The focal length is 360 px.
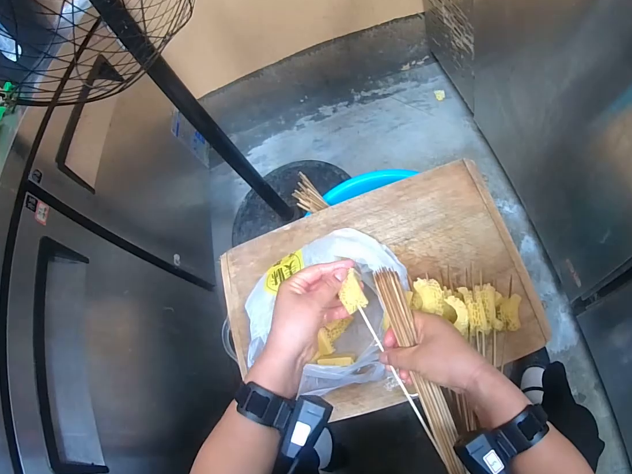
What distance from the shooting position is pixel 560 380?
1.429 ft

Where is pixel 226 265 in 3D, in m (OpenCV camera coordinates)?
(-0.170, 0.052, 0.653)

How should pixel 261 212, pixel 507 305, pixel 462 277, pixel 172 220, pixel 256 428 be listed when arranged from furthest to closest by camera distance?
1. pixel 261 212
2. pixel 172 220
3. pixel 462 277
4. pixel 507 305
5. pixel 256 428

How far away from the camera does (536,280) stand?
2.537 feet

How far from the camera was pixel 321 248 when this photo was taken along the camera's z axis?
1.658ft

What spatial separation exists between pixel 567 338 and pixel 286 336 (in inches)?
29.24

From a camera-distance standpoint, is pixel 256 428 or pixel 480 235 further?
pixel 480 235

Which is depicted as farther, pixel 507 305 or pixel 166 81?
pixel 166 81

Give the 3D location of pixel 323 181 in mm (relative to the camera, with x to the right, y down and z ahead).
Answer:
(21, -162, 1033)

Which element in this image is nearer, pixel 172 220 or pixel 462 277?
pixel 462 277

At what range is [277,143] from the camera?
1.232 metres

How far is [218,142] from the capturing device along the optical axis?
0.689m

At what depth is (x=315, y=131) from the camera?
1.200 m

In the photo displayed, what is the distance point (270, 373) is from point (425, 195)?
0.377 metres

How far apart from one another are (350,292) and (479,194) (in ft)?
0.941

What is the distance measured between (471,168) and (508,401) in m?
0.396

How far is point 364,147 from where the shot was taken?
1.113 metres

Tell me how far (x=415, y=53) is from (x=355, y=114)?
30.8 centimetres

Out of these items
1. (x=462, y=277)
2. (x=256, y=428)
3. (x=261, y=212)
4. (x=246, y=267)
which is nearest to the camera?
(x=256, y=428)

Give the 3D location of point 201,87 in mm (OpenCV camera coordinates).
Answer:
(-402, -477, 1061)

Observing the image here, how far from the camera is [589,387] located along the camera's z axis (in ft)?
2.042

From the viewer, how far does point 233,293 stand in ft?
2.056

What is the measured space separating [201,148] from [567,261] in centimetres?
100.1
